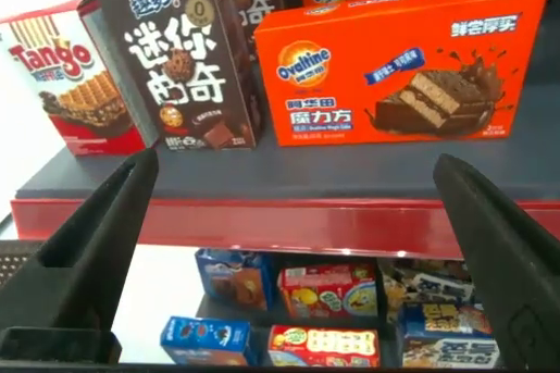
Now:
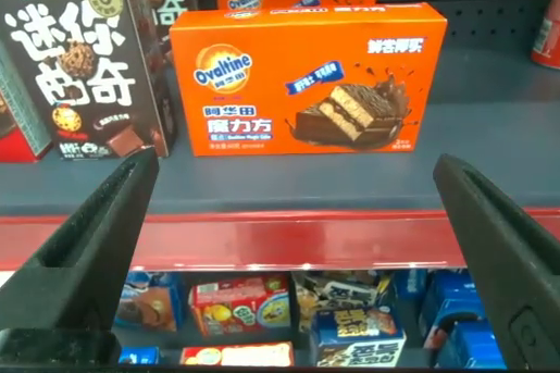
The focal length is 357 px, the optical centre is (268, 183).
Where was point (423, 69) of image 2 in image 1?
[517, 48]
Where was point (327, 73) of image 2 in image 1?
[407, 61]
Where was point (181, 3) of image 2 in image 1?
[268, 2]
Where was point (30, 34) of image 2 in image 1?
[143, 47]
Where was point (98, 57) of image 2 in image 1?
[194, 61]
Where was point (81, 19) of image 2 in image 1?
[180, 30]
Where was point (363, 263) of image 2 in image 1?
[447, 253]
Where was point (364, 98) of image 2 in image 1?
[448, 84]
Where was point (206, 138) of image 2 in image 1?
[289, 129]
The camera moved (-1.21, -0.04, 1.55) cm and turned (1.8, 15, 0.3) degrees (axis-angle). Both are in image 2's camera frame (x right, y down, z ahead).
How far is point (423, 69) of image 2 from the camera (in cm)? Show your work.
Same point in image 1: (517, 48)
Lens distortion: small
Corrected for the turn = (517, 48) rotated by (-1.8, -15, -0.3) degrees = (395, 76)
Parallax in x = 395 - 423 = -28 px
Pixels from centre = 395 - 268 = 127 px
Depth = (focal length * move right - pixels from centre * move ahead) / parallax = (357 * (-1.21) - 127 * 1.55) / (-28) = (-431.97 - 196.85) / (-28) = -628.82 / (-28) = 22.5 cm
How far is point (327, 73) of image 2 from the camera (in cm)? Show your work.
Same point in image 1: (407, 61)
Lens distortion: small
Corrected for the turn = (407, 61) rotated by (-1.8, -15, -0.3) degrees = (306, 80)
Parallax in x = 306 - 327 = -21 px
Pixels from centre = 306 - 268 = 38 px
Depth = (focal length * move right - pixels from centre * move ahead) / parallax = (357 * (-1.21) - 38 * 1.55) / (-21) = (-431.97 - 58.9) / (-21) = -490.87 / (-21) = 23.4 cm
